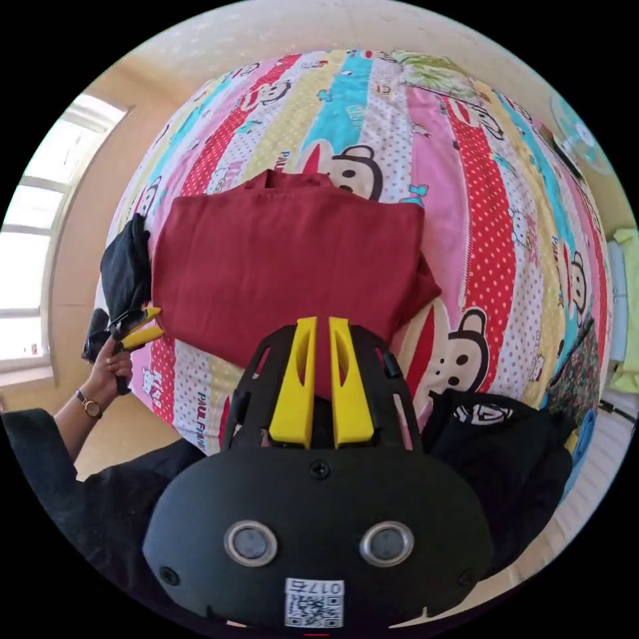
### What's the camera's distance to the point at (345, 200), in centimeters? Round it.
The point at (345, 200) sits about 23 cm away.

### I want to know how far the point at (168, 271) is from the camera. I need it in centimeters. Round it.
Around 29 cm.

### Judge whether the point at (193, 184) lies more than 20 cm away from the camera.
yes

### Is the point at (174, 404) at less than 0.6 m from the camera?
yes

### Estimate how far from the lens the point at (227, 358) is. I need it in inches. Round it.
11 in.

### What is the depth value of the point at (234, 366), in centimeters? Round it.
32 cm from the camera.

